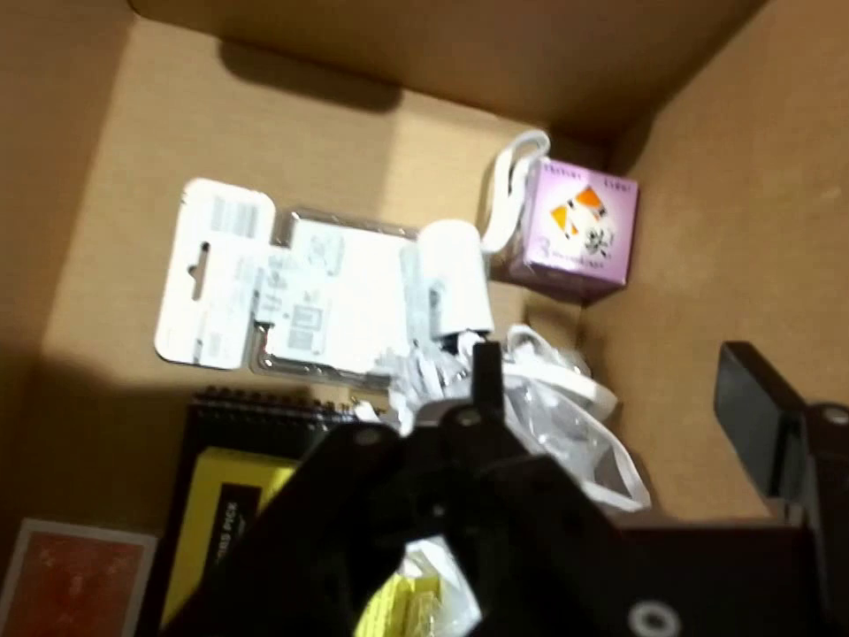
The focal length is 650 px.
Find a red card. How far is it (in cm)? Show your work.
Pixel: (74, 584)
Opposite edges: (5, 576), (142, 594)
Size in the image = √((142 - 5)² + (594 - 576)²) = 138 px
Actual size ≈ 6.9 cm
Depth = focal length · actual size / size in the image = 650 · 6.9 / 138 = 32.5 cm
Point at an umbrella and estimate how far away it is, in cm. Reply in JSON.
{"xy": [455, 284], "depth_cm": 32.2}
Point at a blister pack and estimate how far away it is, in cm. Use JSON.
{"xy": [331, 291], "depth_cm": 37.9}
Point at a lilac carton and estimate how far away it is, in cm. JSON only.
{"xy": [586, 220], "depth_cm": 36.2}
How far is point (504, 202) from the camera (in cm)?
37.7
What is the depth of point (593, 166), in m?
0.431
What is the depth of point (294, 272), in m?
0.378
